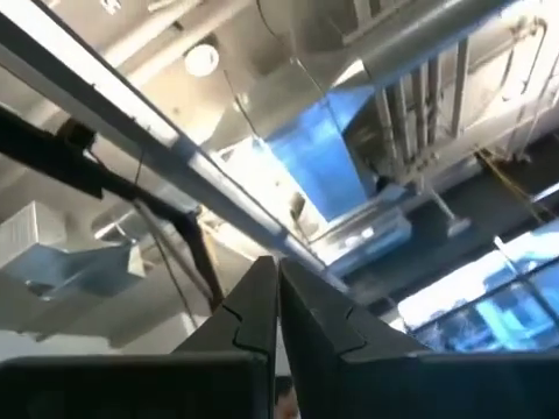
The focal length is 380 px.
- I want to know how far point x=365, y=85 is from the camera. No need to be exact. Say it as you would aloud.
- two hundred forty-six centimetres
- What's the distance from my viewpoint to point x=436, y=275? No need to be exact. Say it as you would aloud.
- four hundred twenty-seven centimetres
- Tell me the distance between the camera and point x=209, y=107. No need to be exact. Say it as you would aloud.
- two hundred twenty-three centimetres
- depth from camera for point x=278, y=276
No need to be exact. Say it as you would aloud.
- nine centimetres
- How far back from the lens is point x=309, y=75? No need to be exact. Say it as you would aloud.
- two hundred thirty-one centimetres
- What's the distance to point x=427, y=314 from the camera position? No need to be exact. Say it as you would aloud.
- four hundred twenty-one centimetres
- So how far is point x=309, y=75 from point x=427, y=314? No need to be exact. Say it as you would aloud.
- three hundred eight centimetres
